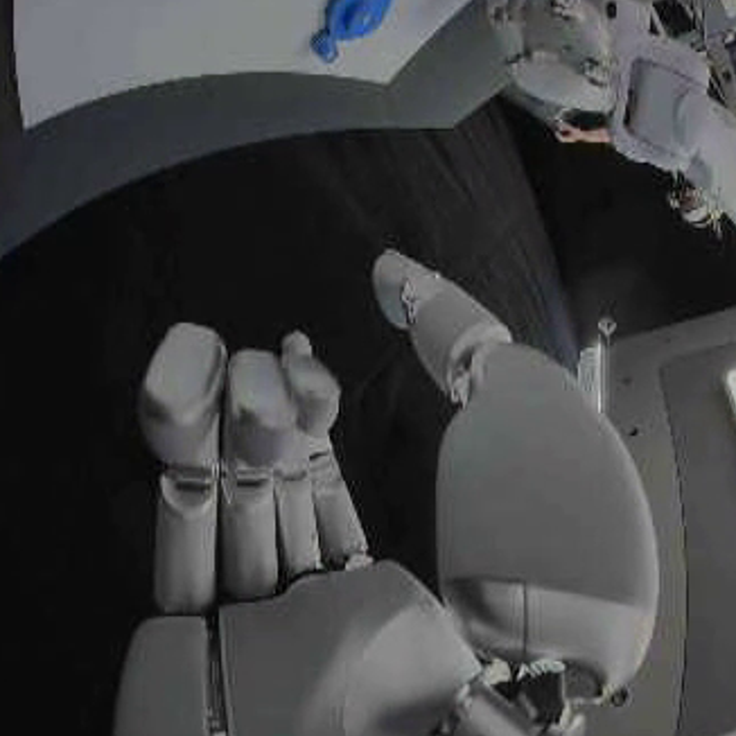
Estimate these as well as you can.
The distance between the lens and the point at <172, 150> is 0.23 metres.
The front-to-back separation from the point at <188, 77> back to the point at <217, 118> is 0.07 metres.
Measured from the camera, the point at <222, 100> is 0.22 metres away.
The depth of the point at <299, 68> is 0.24 metres.
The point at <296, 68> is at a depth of 0.24 metres.
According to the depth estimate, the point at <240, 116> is 0.26 metres from the camera.
